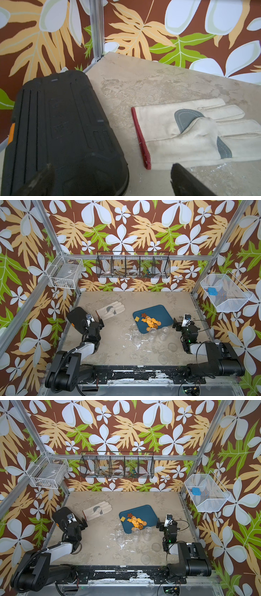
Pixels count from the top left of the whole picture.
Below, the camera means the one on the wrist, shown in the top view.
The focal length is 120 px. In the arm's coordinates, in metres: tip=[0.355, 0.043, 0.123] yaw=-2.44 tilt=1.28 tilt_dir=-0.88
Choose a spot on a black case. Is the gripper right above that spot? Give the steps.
Black case: pixel (58, 127)
Spot straight below the gripper: (112, 187)
Error right in the picture ~ -0.078 m
Error up in the picture ~ 0.067 m
Picture right, in the arm's axes = (cos(yaw), sin(yaw)) = (cos(-2.44), sin(-2.44)) = (-0.764, -0.645)
Picture up, in the arm's axes = (-sin(yaw), cos(yaw)) = (0.645, -0.764)
Move = error right * picture right + error up * picture up = -0.078 * (-0.764, -0.645) + 0.067 * (0.645, -0.764) = (0.103, -0.001) m
Target = tip + move = (0.355, 0.043) + (0.103, -0.001) = (0.458, 0.042) m
Distance to move = sqrt(0.103**2 + (-0.001)**2) = 0.103 m
Lined up (within 0.02 m)? 0.103 >= 0.02, so no
